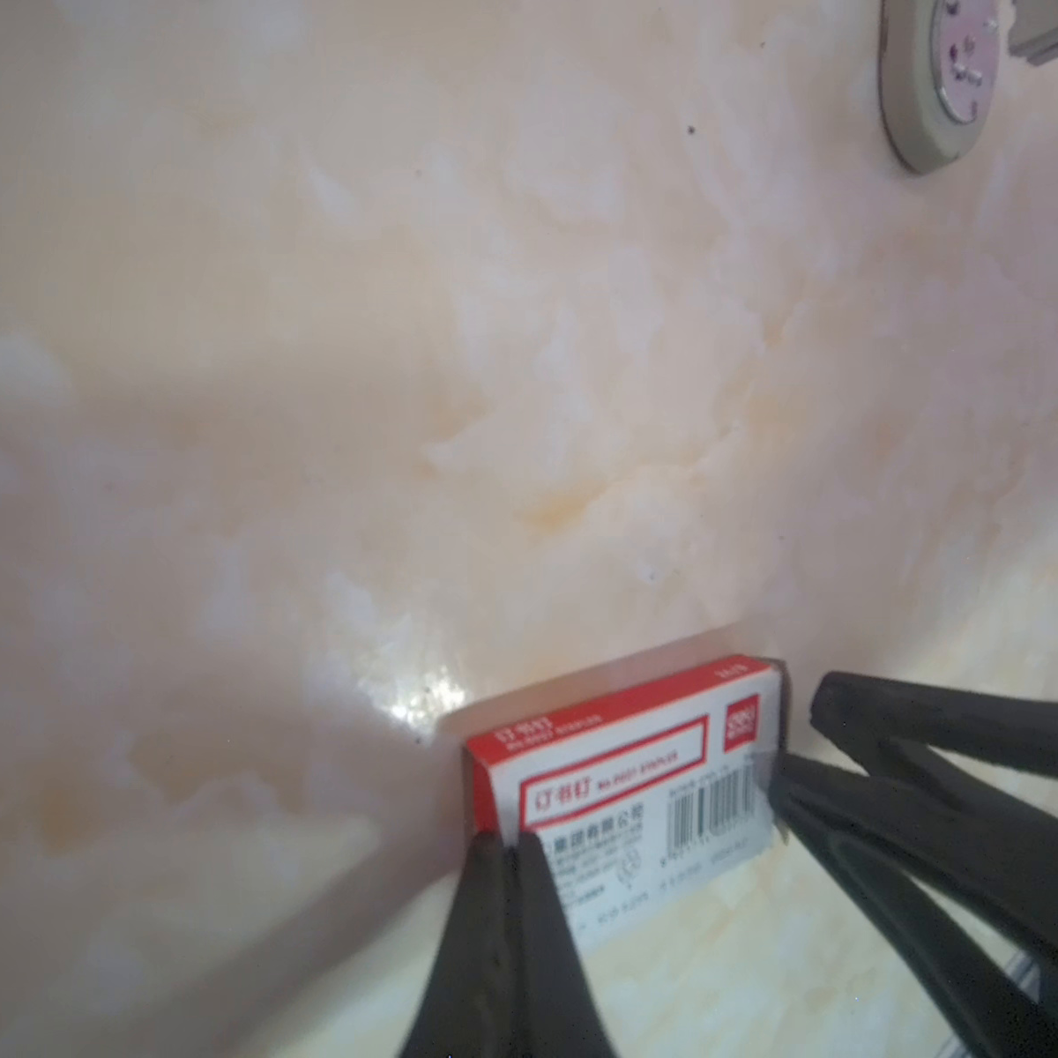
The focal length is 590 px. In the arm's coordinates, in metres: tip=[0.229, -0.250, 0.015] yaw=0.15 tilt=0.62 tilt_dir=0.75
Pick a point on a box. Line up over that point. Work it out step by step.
Box: pixel (626, 780)
Spot straight below the gripper: (466, 834)
Gap right in the picture ≈ 0.025 m
Gap up in the picture ≈ 0.007 m
Picture right, in the arm's axes = (cos(yaw), sin(yaw)) = (cos(0.15), sin(0.15)) = (0.989, 0.149)
Picture up, in the arm's axes = (-sin(yaw), cos(yaw)) = (-0.149, 0.989)
Move = gap right × picture right + gap up × picture up = 0.025 × (0.989, 0.149) + 0.007 × (-0.149, 0.989) = (0.024, 0.011) m
New position = tip + move = (0.229, -0.250) + (0.024, 0.011) = (0.253, -0.239) m
Distance to move = √(0.024² + 0.011²) = 0.026 m
Lined up before moving (within 0.02 m)? 0.026 ≥ 0.02, so no
